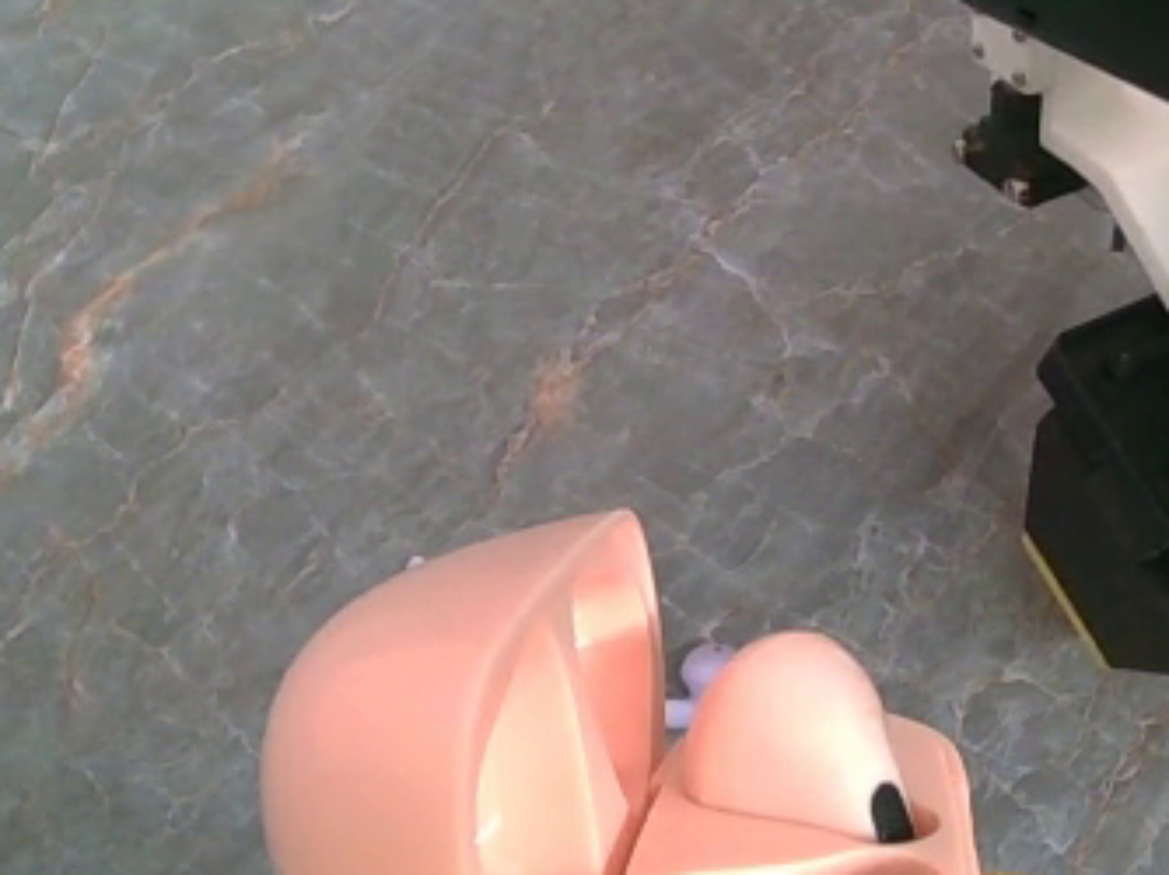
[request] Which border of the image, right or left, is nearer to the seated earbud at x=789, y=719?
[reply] right
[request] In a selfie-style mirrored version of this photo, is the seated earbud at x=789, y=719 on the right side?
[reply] no
